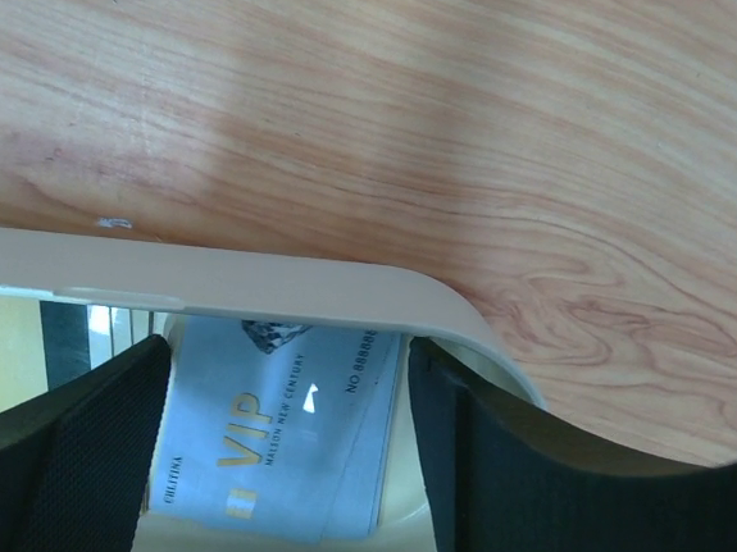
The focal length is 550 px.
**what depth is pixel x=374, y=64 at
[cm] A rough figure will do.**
13 cm.

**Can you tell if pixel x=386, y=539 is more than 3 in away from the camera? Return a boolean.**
True

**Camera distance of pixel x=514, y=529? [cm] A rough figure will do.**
7 cm.

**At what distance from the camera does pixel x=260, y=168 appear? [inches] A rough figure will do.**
5 in.

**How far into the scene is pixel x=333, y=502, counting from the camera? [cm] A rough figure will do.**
17 cm.

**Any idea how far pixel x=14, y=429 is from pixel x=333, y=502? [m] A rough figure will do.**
0.11 m.

